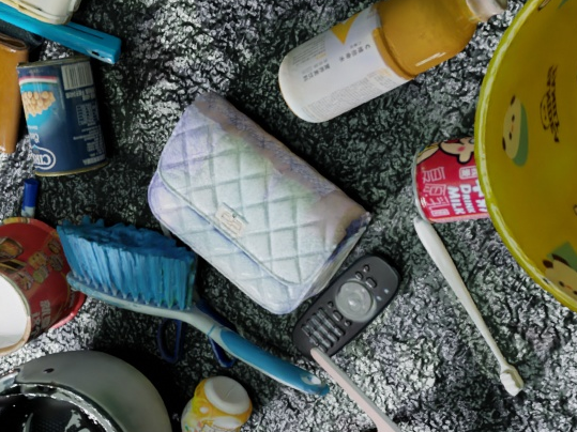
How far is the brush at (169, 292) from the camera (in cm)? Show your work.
Edges: (69, 271), (329, 390)
Real size across the line of sight ~ 28.8 cm
Apparent size = sqrt((329 - 69)**2 + (390 - 271)**2) = 286 px
Focal length ~ 980 px
Depth = focal length * real size / apparent size = 980 * 28.8 / 286 = 98.7 cm
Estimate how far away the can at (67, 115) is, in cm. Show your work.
Edges: (54, 59), (73, 174)
Real size across the line of sight ~ 11.7 cm
Apparent size = sqrt((73 - 54)**2 + (174 - 59)**2) = 117 px
Depth = focal length * real size / apparent size = 980 * 11.7 / 117 = 98.0 cm
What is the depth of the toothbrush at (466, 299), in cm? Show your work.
Edges: (417, 218), (519, 393)
Real size across the line of sight ~ 17.8 cm
Apparent size = sqrt((519 - 417)**2 + (393 - 218)**2) = 203 px
Depth = focal length * real size / apparent size = 980 * 17.8 / 203 = 85.9 cm
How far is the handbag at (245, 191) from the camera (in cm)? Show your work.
Edges: (167, 140), (335, 273)
Real size across the line of sight ~ 19.9 cm
Apparent size = sqrt((335 - 167)**2 + (273 - 140)**2) = 214 px
Depth = focal length * real size / apparent size = 980 * 19.9 / 214 = 91.1 cm
